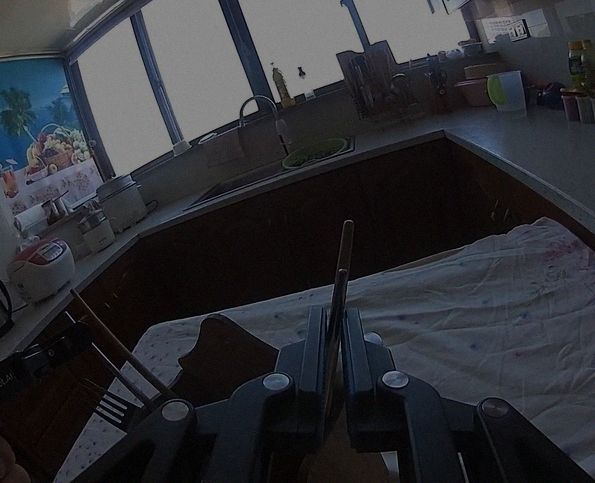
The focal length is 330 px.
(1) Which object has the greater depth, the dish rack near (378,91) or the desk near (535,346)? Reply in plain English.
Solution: That would be the dish rack.
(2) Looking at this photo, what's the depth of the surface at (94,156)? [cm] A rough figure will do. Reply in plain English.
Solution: Around 202 cm.
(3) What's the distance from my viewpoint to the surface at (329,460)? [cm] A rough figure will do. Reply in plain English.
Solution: Somewhere near 14 cm.
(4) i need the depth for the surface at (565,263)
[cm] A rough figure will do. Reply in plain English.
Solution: Around 32 cm.
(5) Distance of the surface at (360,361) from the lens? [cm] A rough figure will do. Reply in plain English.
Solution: 8 cm.
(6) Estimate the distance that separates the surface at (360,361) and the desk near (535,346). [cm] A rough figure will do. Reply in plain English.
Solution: Straight line: 28 cm.
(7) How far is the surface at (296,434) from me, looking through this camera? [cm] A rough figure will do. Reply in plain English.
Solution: Depth: 6 cm.
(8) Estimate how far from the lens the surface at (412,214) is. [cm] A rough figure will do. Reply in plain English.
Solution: Its depth is about 120 cm.
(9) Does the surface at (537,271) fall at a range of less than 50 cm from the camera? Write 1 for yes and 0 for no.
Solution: 1
